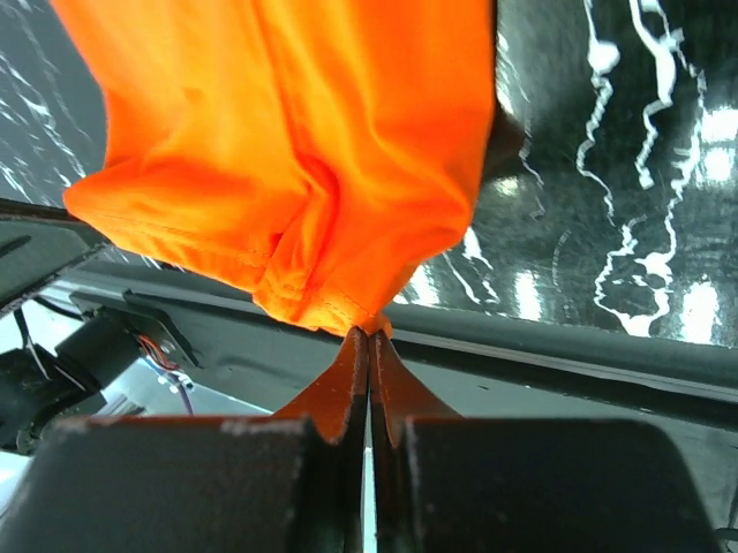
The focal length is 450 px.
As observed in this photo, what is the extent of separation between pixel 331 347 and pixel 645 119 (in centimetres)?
21.7

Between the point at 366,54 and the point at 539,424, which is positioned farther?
the point at 366,54

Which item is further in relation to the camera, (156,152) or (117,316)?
(117,316)

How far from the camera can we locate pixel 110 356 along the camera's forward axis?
1.444ft

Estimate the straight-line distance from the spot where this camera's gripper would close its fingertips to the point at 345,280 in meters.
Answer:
0.023

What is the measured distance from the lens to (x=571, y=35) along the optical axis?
0.120 m

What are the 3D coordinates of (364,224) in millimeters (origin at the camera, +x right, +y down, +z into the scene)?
(-3, -22, 171)

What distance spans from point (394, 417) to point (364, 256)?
0.089 meters

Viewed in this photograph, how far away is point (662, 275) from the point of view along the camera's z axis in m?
0.150

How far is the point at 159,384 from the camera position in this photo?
57.6 centimetres

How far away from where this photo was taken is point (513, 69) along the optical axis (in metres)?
0.133

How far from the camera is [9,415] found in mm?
370

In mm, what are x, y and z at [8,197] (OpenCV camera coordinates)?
(-355, -82, 434)

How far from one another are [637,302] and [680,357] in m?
0.049

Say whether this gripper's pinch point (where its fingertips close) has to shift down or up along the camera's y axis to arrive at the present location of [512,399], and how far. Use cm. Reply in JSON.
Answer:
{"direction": "down", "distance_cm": 4.1}

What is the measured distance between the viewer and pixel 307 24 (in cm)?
15.4

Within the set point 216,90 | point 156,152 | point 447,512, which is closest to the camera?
point 447,512

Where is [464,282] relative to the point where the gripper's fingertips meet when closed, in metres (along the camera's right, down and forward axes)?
(0.042, -0.019, 0.050)

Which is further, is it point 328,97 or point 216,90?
point 216,90

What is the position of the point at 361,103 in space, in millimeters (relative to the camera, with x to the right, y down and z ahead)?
(-4, -62, 157)

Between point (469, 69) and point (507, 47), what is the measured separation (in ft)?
0.042

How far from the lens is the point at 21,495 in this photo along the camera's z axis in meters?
0.031

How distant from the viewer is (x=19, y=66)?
27.3cm

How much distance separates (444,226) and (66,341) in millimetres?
428

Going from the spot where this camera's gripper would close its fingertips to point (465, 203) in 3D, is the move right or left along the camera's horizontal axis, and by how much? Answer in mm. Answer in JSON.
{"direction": "right", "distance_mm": 33}

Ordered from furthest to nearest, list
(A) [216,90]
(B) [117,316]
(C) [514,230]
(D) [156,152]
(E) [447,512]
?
1. (B) [117,316]
2. (D) [156,152]
3. (A) [216,90]
4. (C) [514,230]
5. (E) [447,512]

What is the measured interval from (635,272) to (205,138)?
189 millimetres
